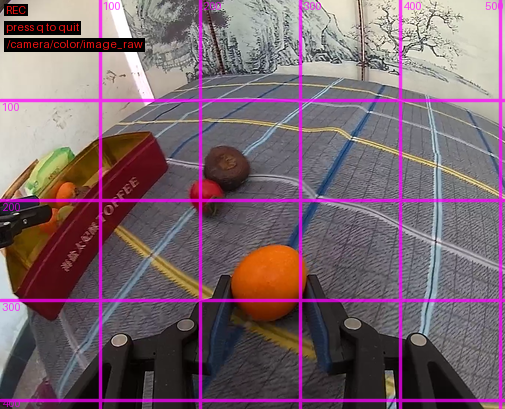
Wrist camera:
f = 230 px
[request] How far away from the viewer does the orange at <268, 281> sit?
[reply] Roughly 97 mm
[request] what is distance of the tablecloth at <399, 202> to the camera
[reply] Roughly 161 mm
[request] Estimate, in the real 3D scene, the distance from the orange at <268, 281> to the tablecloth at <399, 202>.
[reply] Roughly 136 mm
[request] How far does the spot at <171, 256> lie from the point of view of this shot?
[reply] Roughly 165 mm
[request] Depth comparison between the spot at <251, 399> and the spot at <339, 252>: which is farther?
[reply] The spot at <339, 252>
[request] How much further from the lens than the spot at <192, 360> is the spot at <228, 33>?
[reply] Roughly 555 mm
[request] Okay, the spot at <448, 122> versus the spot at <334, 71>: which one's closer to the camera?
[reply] The spot at <448, 122>
